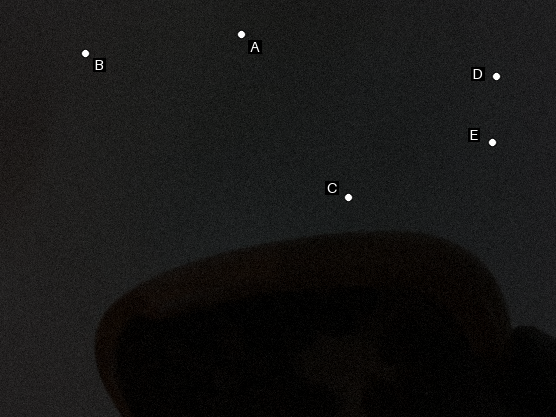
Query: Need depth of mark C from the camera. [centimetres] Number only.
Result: 35
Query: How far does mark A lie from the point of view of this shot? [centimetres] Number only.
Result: 35
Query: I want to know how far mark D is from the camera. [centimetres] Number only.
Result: 35
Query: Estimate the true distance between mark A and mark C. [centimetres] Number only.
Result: 13
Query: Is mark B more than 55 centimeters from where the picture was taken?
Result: no
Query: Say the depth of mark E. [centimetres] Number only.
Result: 35
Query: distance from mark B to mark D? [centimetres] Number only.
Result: 27
